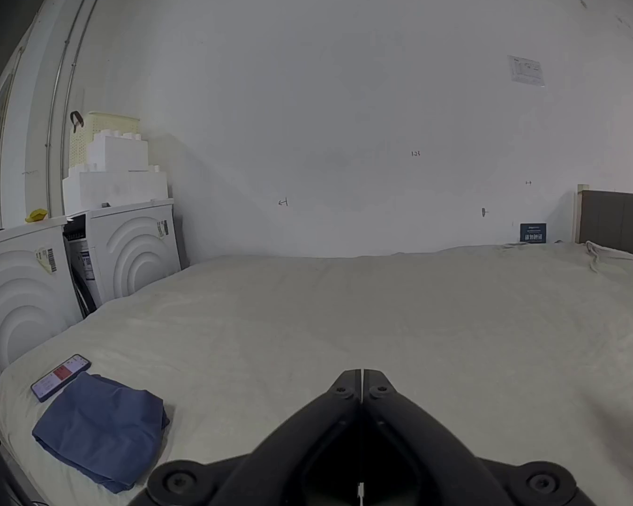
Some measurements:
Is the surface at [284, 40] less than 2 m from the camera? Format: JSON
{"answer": true}
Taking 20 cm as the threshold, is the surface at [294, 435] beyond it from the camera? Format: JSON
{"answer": false}
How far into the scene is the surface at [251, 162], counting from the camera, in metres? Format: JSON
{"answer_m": 1.273}
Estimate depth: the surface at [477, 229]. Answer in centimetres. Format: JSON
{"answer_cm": 112.5}
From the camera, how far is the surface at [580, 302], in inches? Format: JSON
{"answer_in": 17.0}
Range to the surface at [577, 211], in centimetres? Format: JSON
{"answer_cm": 91.8}
